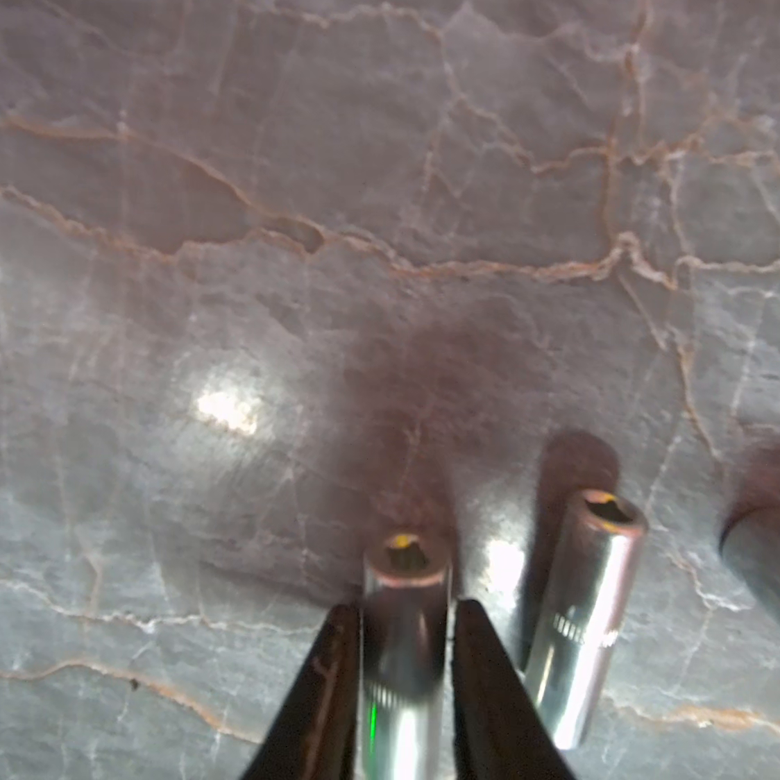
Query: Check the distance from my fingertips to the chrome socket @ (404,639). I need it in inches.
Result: 0.4
